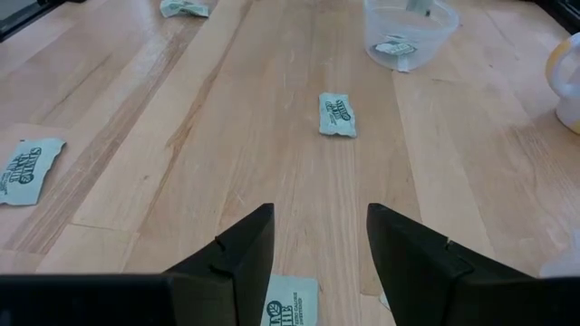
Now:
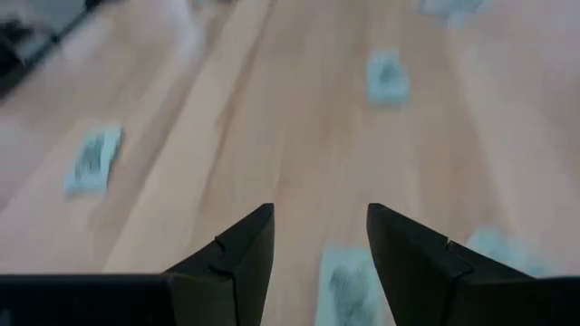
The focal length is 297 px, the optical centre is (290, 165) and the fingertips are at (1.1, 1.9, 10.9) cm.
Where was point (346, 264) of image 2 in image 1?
[285, 293]
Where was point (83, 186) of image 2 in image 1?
[9, 199]
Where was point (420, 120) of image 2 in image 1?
[364, 156]
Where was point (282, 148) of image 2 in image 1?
[233, 170]
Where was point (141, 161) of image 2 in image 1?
[82, 175]
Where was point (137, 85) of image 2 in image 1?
[88, 94]
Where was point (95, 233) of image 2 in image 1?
[17, 251]
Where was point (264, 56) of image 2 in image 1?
[223, 79]
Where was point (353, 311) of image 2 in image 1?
out of view
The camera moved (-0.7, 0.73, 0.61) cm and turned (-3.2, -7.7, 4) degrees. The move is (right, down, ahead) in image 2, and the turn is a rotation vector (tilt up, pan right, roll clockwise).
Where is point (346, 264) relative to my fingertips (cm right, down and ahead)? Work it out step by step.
Match in image 1: (285, 293)
Lens distortion: small
With the camera's turn undone = (285, 293) rotated by (3.2, 7.7, -4) degrees = (333, 273)
Parallax in x = 333 − 346 = -13 px
Pixels from centre = 333 − 290 = 43 px
Depth = (focal length × move right − pixels from centre × move ahead) / parallax = (297 × (-0.7) − 43 × 0.61) / (-13) = (-207.9 − 26.23) / (-13) = -234.13 / (-13) = 18.0 cm
Right of the camera = (x − centre x) × depth / focal length = (346 − 290) × 18.0 / 297 = 3.4 cm
Down from the camera = (y − centre y) × depth / focal length = (264 − 165) × 18.0 / 297 = 6.0 cm
Offset = (right, down, depth) − fingertips = (3.4, 6.0, 18.0) − (1.1, 1.9, 10.9) = (2.3, 4.1, 7.1) cm
Between the fingers? no
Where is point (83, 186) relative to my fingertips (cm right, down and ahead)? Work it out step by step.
Match in image 1: (9, 199)
Lens distortion: small, but there's too little parallax to triangulate reliably
Estimated depth ≈ 21.6 cm
Right of the camera ≈ -15.2 cm
Down from the camera ≈ 1.6 cm
Offset = (right, down, depth) − fingertips = (-15.2, 1.6, 21.6) − (1.1, 1.9, 10.9) = (-16.3, -0.3, 10.7) cm
Between the fingers? no
